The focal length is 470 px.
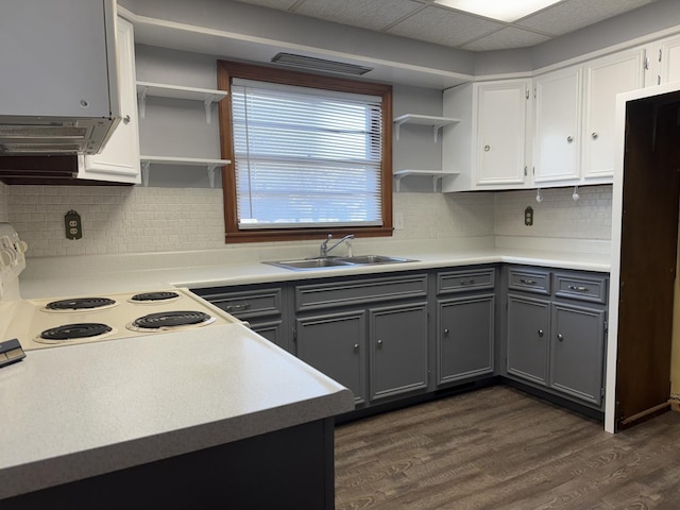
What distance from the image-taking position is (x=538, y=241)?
370 cm

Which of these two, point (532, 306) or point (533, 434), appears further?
point (532, 306)

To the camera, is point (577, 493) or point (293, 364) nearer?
point (293, 364)

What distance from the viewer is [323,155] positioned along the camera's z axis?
3.29m

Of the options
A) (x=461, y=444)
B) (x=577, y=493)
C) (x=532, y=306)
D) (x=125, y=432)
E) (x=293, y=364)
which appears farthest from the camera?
(x=532, y=306)

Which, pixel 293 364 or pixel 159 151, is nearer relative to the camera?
pixel 293 364

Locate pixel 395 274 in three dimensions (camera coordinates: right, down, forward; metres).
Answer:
(0.33, 0.12, 2.79)

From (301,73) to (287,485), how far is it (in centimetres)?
282

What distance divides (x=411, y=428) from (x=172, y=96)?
2.37 meters

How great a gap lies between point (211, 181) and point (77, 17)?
218 centimetres

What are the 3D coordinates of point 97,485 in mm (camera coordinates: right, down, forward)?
(-346, 328, 665)

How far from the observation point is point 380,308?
9.08 ft

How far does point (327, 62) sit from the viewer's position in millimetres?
2979

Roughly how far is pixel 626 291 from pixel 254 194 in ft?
7.43

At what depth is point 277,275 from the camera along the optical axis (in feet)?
7.89

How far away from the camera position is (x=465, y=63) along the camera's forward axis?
3.41 metres

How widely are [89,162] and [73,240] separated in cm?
64

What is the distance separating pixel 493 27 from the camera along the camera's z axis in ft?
9.83

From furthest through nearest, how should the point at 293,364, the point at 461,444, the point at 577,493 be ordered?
the point at 461,444, the point at 577,493, the point at 293,364

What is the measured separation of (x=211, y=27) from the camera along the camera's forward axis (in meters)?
2.53

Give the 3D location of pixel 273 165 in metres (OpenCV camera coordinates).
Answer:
(-0.44, -0.60, 3.12)

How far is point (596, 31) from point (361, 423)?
2838mm

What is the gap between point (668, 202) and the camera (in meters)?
2.68
